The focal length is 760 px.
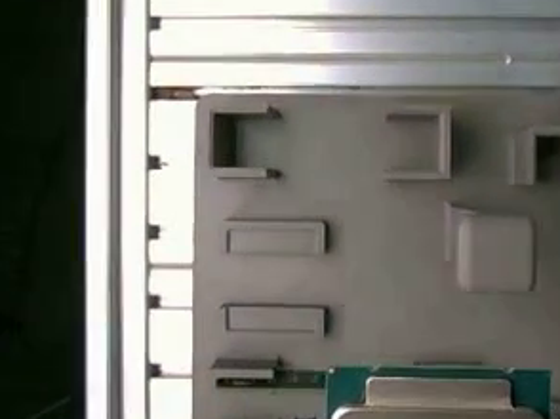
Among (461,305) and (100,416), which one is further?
(100,416)

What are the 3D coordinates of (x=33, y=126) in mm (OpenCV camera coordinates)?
(-405, -139, 1306)

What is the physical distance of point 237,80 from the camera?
435 millimetres

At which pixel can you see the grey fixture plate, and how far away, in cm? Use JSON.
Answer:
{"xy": [395, 265], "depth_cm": 41.9}

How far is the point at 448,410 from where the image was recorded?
0.486 ft

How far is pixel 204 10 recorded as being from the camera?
1.428 ft

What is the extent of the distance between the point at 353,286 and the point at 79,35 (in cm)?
99.7

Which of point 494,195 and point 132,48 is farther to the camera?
point 132,48

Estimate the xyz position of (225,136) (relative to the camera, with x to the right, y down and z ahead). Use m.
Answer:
(-0.028, -0.040, 0.413)

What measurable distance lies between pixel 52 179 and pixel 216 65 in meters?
0.937

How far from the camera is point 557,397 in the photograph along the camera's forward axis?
0.411 m

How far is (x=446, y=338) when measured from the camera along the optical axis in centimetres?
41.8

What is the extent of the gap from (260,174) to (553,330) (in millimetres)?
185

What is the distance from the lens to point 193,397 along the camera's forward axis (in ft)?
1.437

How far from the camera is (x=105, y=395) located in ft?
1.475

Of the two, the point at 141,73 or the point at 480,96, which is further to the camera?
the point at 141,73

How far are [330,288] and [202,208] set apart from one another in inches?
3.32

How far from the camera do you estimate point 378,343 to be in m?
0.423
